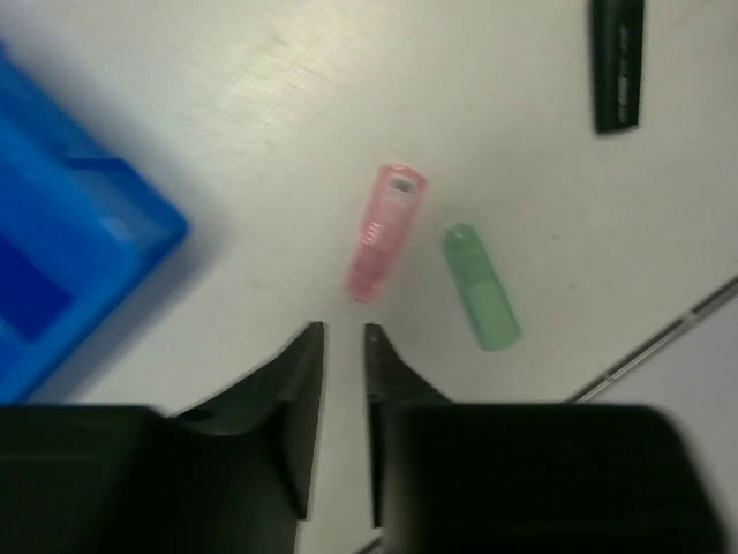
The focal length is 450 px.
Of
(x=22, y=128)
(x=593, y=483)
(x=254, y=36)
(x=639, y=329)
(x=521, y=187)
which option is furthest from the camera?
(x=639, y=329)

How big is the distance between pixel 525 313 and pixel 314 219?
14.7 cm

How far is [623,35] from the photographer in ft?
0.764

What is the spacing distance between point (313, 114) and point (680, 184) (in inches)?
8.80

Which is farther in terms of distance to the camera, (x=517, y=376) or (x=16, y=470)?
(x=517, y=376)

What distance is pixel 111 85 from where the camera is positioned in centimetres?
24.5

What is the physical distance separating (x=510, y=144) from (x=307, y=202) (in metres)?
0.122

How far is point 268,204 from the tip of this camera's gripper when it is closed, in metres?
0.140

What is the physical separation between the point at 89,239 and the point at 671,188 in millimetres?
350

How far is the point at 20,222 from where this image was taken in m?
0.262

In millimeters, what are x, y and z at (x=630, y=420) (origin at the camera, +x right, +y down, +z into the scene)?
(20, 10, 34)

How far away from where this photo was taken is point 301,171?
261mm

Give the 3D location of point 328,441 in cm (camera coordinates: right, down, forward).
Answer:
(-2.2, 11.1, 31.4)

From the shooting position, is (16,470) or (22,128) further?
(22,128)

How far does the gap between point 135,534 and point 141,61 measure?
0.269m

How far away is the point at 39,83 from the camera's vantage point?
9.54 inches

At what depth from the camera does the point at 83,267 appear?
0.270 metres

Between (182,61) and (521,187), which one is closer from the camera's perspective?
(182,61)

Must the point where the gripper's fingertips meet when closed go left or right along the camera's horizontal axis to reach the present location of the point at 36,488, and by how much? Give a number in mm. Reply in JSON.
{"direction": "left", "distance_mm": 17}

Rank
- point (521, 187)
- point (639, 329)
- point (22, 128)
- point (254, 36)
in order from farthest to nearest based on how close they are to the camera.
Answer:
point (639, 329) > point (521, 187) > point (254, 36) > point (22, 128)

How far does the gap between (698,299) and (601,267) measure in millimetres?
73

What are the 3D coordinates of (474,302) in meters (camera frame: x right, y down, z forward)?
(0.071, 0.013, 0.281)

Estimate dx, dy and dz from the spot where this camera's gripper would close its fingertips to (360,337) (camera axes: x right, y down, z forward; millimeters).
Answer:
(5, 19, 143)

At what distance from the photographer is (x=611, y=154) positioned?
0.866ft

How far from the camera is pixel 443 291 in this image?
0.285 m

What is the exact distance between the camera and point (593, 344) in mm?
300

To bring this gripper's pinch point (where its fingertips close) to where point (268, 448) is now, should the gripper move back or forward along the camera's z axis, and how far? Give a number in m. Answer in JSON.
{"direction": "back", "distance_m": 0.085}
